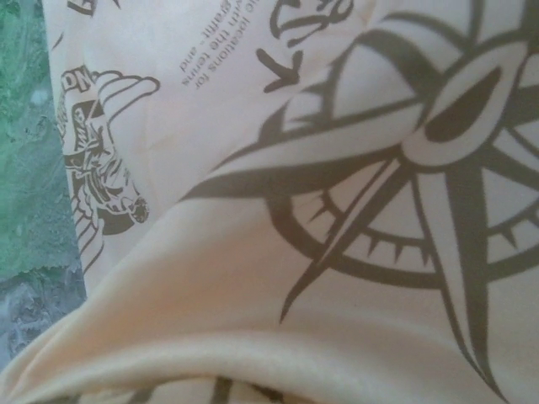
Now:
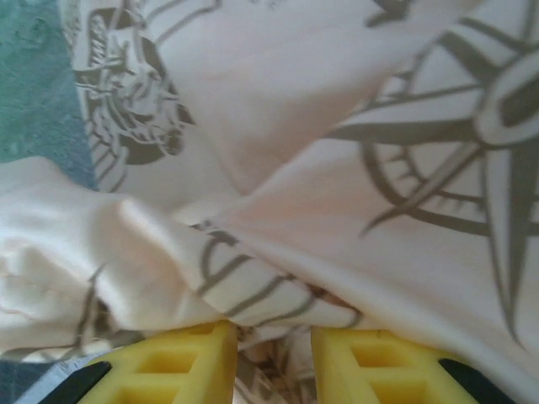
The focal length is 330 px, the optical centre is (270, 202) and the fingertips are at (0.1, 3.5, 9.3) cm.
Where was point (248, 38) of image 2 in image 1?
[181, 112]
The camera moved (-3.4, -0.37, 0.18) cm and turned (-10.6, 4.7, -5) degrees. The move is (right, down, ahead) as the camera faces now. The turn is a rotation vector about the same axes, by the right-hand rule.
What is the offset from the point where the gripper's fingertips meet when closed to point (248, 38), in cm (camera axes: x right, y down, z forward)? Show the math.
Same point in image 1: (181, 112)
Lens distortion: small
Without the rotation = (181, 112) rotated by (10.6, -4.7, 5) degrees = (155, 29)
Disparity in x = 155 - 248 = -93 px
Pixels from centre = 155 - 270 = -115 px
Depth = (focal length × move right - pixels from centre × move ahead) / disparity = (330 × (-3.4) - (-115) × 0.18) / (-93) = (-1122 - (-20.7)) / (-93) = -1101.3 / (-93) = 11.8 cm
Right of the camera = (x - centre x) × depth / focal length = (248 - 270) × 11.8 / 330 = -0.8 cm
Down from the camera = (y - centre y) × depth / focal length = (38 - 202) × 11.8 / 330 = -5.9 cm
From the fingertips = (right, down, depth) - fingertips = (-0.8, -5.9, 11.8) - (0.1, 3.5, 9.3) = (-0.9, -9.4, 2.5) cm
Would the fingertips close on that exact spot? no
